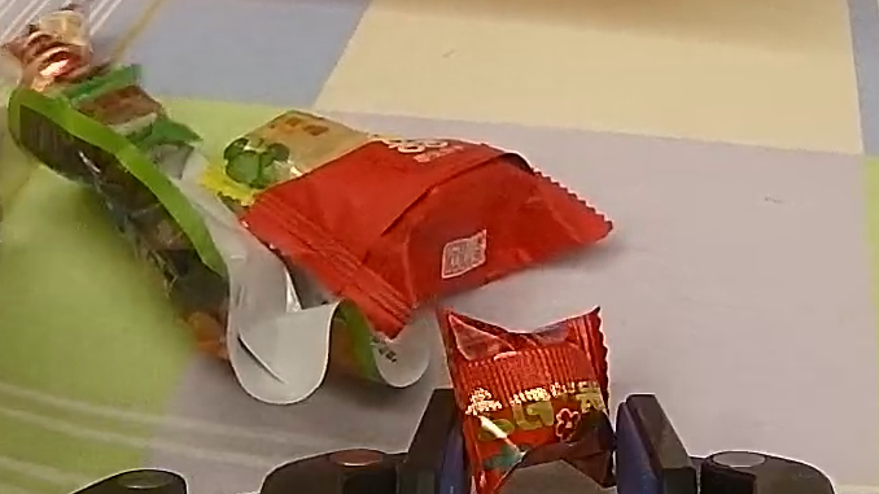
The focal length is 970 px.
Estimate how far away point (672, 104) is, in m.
0.26
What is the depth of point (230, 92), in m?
0.26
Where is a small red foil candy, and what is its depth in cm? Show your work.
Location: (398, 221)
Edge pixels: (387, 138), (459, 291)
Apparent size = sqrt((459 - 387)^2 + (291 - 138)^2) = 169 px
Actual size: about 3.6 cm
Depth = focal length * actual size / apparent size = 970 * 3.6 / 169 = 20.7 cm
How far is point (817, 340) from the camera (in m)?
0.20
